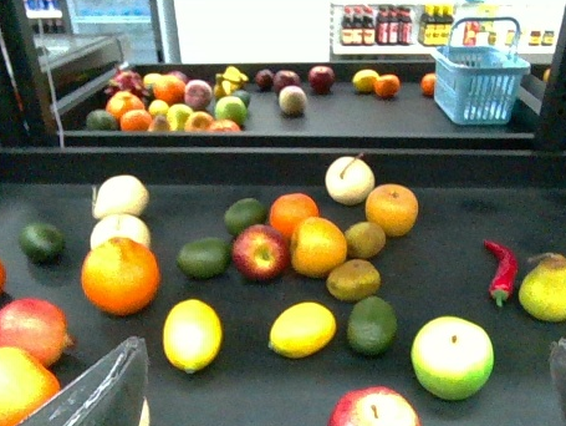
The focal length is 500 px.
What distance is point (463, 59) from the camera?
1.66 meters

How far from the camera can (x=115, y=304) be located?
0.65 meters

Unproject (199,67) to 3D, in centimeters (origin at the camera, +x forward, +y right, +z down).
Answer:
(195.6, -31.8, -55.4)

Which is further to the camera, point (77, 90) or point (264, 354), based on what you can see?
point (77, 90)

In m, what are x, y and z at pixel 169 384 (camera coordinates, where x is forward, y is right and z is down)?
(0.578, -0.133, 0.202)

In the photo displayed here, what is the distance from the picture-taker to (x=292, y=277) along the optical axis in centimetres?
74.1

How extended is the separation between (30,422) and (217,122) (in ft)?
4.29

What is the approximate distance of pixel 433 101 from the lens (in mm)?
1703

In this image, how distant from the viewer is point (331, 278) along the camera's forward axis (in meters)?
0.70

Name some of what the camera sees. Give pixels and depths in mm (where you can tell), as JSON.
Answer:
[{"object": "yellow pear", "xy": [550, 288], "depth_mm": 629}, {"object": "lemon", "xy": [192, 333], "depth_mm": 571}, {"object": "blue basket", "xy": [482, 76], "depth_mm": 1406}, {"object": "pomegranate", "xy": [29, 328], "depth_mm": 561}, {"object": "pale round fruit", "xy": [120, 229]}, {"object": "red chili", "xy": [501, 273], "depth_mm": 706}]

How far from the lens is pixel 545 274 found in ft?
2.10

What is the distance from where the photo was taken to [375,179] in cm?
101.9

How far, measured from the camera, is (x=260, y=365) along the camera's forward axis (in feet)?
1.97

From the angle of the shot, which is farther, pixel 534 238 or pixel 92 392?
pixel 534 238

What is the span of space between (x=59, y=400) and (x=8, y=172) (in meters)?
1.12

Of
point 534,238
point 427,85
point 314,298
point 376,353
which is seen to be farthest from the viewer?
point 427,85

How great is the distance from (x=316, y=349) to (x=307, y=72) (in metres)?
1.56

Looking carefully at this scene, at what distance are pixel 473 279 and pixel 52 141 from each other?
0.93 metres
